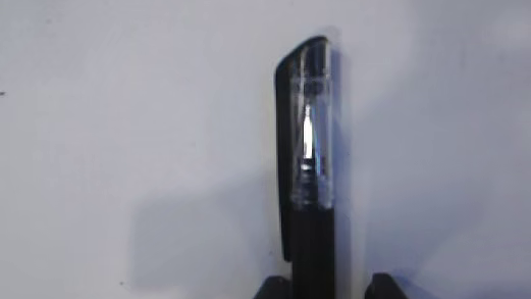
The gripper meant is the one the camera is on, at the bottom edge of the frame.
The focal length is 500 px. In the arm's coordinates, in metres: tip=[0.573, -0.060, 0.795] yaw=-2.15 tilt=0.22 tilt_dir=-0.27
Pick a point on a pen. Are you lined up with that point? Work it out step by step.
Pen: pixel (310, 194)
Where the gripper would land: (323, 289)
Offset right in the image ≈ -0.002 m
Offset up in the image ≈ 0.024 m
Image right, in the arm's axes = (cos(yaw), sin(yaw)) = (cos(-2.15), sin(-2.15)) = (-0.547, -0.837)
Image up, in the arm's axes = (-sin(yaw), cos(yaw)) = (0.837, -0.547)
Move = offset right × image right + offset up × image up = -0.002 × (-0.547, -0.837) + 0.024 × (0.837, -0.547) = (0.021, -0.011) m
Goal = tip + move = (0.573, -0.060) + (0.021, -0.011) = (0.594, -0.071) m
Distance to move = √(0.021² + (-0.011)²) = 0.024 m
Lined up (within 0.02 m)? 0.024 ≥ 0.02, so no
